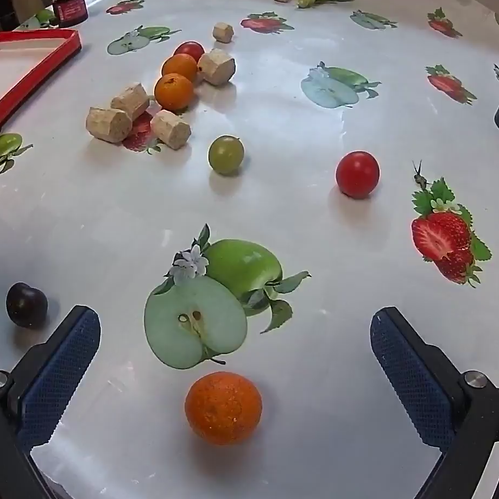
Q1. In the camera image, is it false that the red jar at (x=70, y=1) isn't on the red tomato at (x=357, y=174)'s right?
A1. No.

Q2. When painting this scene from back to front, would the lone orange at (x=222, y=408) be painted after the red jar at (x=70, y=1)?
A2. Yes.

Q3. If this photo were rotated 180 degrees, would the dark plum at (x=26, y=304) end up to the left or right of the lone orange at (x=222, y=408)?
A3. Right.

Q4. If you packed items into a bag while scanning the picture left to right, would the green fruit at (x=226, y=154) go in after the red tomato at (x=357, y=174)?
A4. No.

Q5. Dragging both straight at the camera, does the red tomato at (x=357, y=174) reach it after the red jar at (x=70, y=1)?
A5. No.

